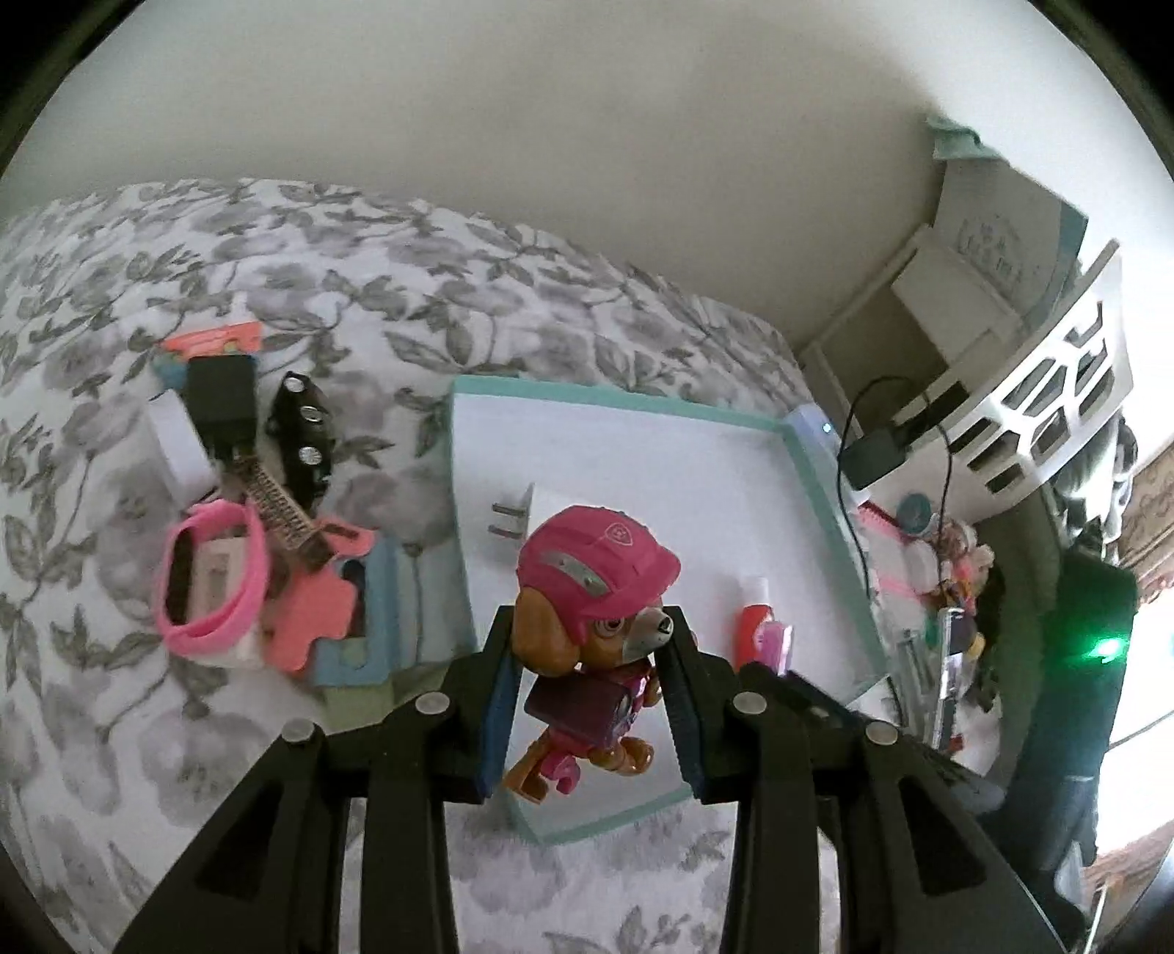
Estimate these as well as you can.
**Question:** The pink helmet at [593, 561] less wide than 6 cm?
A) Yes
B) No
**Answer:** A)

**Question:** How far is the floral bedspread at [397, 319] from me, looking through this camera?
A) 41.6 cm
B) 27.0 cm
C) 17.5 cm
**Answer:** B)

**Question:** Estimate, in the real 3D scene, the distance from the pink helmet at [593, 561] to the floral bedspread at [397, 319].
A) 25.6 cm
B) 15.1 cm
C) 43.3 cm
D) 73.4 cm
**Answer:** A)

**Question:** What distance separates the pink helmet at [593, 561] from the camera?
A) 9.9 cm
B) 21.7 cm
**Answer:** A)

